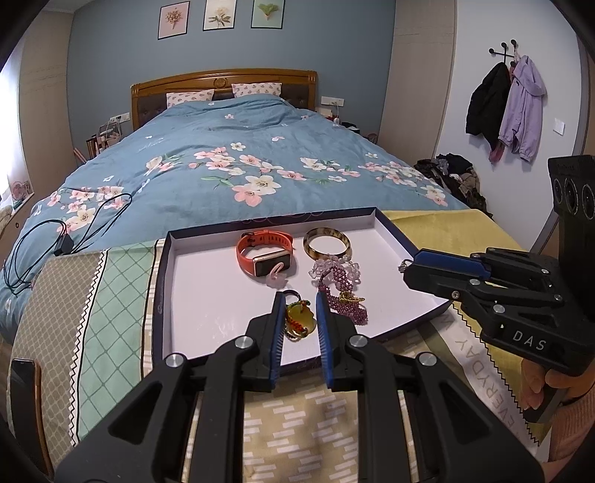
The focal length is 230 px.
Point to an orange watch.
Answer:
[266, 252]

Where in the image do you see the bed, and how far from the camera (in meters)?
(224, 149), 0.738 meters

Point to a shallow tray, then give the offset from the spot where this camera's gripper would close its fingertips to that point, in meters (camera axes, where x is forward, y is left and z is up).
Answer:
[395, 231], offset (0.170, -0.133, 0.047)

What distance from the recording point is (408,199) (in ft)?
2.063

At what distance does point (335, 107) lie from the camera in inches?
83.26

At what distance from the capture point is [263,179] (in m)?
0.582

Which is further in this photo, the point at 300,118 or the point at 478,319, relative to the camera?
the point at 300,118

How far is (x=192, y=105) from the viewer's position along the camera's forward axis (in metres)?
1.456

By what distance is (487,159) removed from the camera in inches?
45.87

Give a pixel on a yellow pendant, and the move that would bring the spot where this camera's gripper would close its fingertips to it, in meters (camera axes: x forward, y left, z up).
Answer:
(298, 317), offset (-0.013, 0.000, -0.006)

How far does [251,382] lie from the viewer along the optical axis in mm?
65

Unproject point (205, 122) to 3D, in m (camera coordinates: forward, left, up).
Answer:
(1.163, 0.566, 0.709)

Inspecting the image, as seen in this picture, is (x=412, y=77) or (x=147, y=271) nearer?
(x=147, y=271)

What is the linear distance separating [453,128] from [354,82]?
3.826 ft

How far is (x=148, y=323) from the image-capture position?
0.181 meters

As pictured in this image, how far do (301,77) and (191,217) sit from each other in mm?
2031

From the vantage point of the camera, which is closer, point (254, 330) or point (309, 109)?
point (254, 330)

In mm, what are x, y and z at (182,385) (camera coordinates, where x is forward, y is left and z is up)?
(56, 38, -47)

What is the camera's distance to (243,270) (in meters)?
0.253

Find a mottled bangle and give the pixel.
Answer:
[327,243]

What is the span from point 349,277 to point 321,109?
7.563 ft

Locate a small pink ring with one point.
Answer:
[273,276]

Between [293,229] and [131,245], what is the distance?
0.233 m
